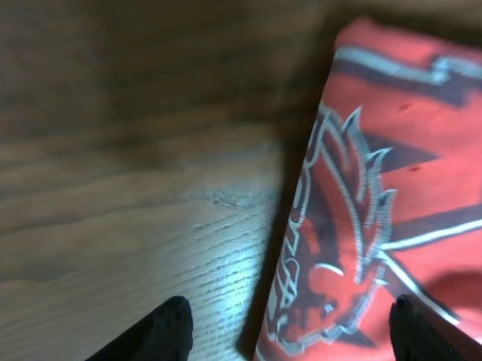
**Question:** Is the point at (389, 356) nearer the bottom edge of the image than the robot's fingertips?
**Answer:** yes

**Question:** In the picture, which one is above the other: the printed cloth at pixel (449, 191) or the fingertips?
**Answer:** the printed cloth at pixel (449, 191)

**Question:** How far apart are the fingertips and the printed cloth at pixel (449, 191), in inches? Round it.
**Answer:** 3 inches

